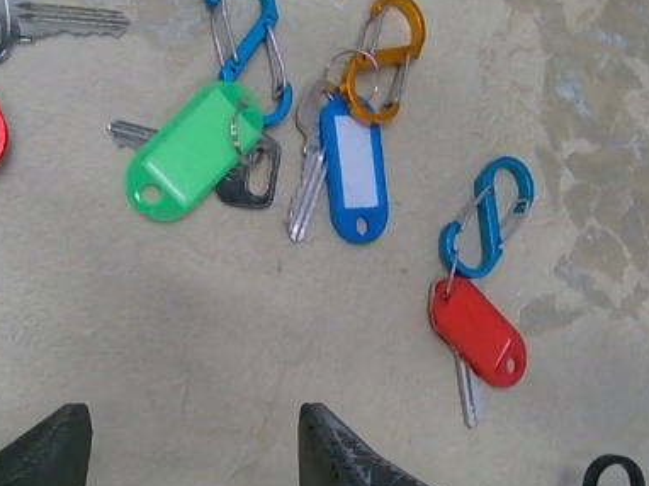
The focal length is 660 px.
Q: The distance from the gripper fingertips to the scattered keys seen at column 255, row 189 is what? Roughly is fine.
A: Roughly 8 cm.
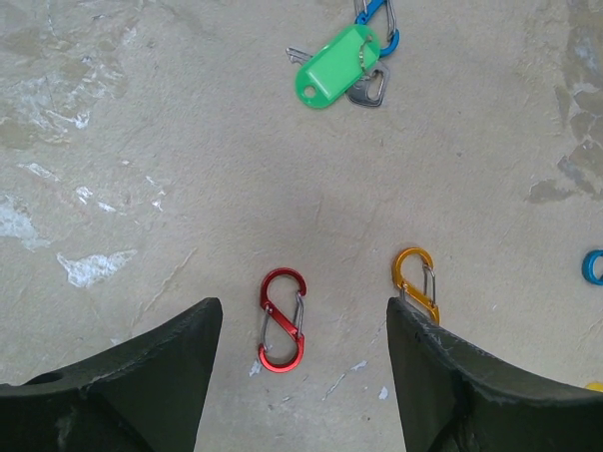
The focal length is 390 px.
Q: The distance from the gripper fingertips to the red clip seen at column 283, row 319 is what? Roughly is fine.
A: Roughly 4 cm.
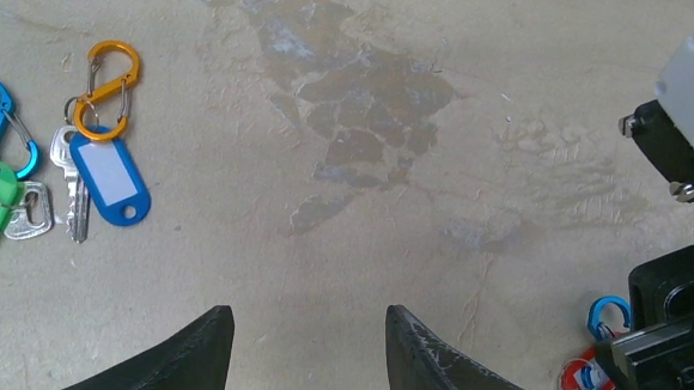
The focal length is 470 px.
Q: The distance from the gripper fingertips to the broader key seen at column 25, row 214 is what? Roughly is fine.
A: Roughly 14 cm.
